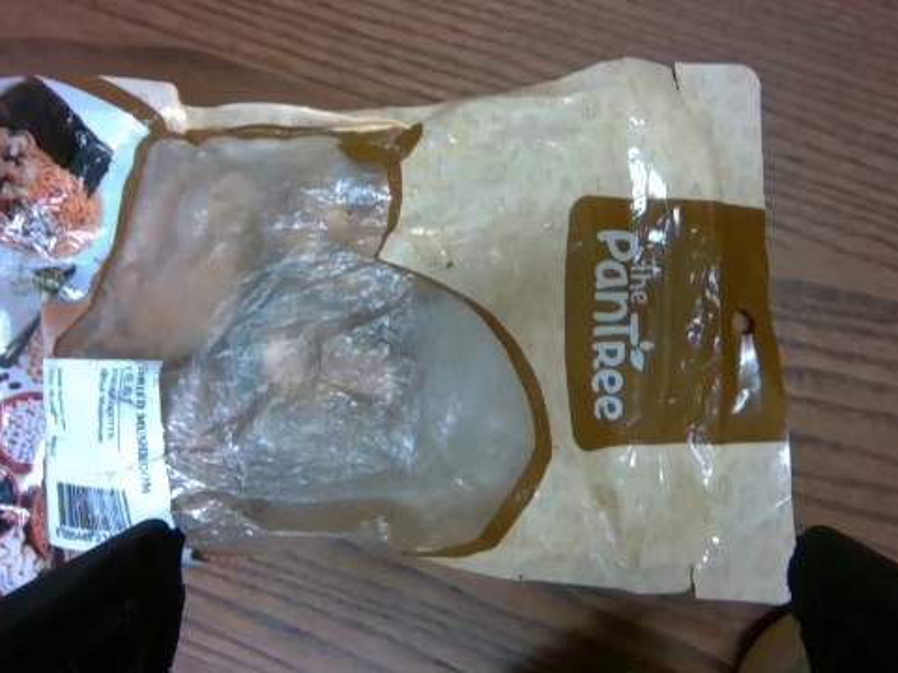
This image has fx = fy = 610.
Compared with the jaws, the white barcode label @ (105, 447) is off to the left.
The distance from the camera to the white barcode label @ (105, 447) is 6 inches.
